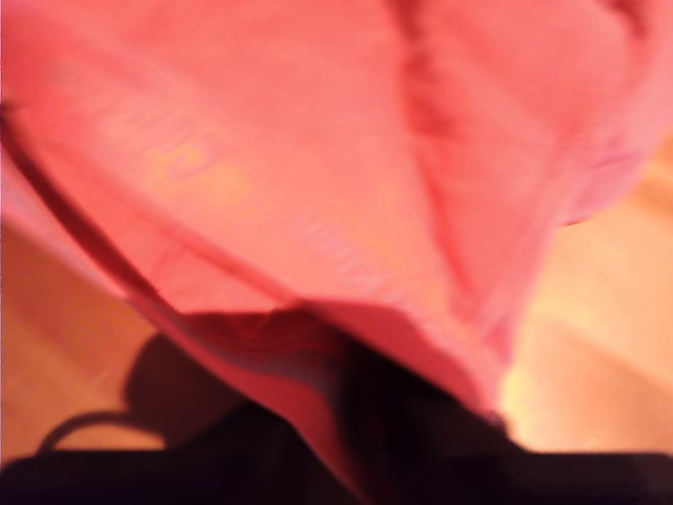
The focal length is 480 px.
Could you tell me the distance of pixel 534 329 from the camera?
5.46 inches

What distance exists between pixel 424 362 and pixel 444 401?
0.110ft

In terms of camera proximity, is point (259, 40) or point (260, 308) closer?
point (260, 308)

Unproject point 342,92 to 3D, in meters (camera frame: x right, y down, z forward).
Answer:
(0.000, -0.059, 0.175)

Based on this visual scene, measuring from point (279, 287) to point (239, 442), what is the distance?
2.76 inches

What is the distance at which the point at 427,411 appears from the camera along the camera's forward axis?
0.091 meters

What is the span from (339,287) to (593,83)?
11.1cm

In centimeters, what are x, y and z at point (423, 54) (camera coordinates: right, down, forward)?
(2.9, -7.3, 17.6)

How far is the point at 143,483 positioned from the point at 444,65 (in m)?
0.162

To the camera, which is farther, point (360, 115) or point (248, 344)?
point (360, 115)

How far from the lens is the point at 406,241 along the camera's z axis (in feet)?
0.505

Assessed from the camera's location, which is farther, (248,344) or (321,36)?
(321,36)

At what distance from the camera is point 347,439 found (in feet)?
0.372

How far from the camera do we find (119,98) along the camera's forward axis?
17.8 centimetres

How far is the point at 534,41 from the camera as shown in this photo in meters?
0.172

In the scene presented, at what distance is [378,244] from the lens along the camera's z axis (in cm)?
15.4

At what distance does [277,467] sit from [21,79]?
17.9 centimetres

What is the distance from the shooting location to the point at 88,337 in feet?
0.490

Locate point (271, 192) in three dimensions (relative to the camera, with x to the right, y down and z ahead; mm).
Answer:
(-24, -21, 163)

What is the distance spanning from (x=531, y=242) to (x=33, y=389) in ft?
0.517

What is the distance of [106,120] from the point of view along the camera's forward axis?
0.173m
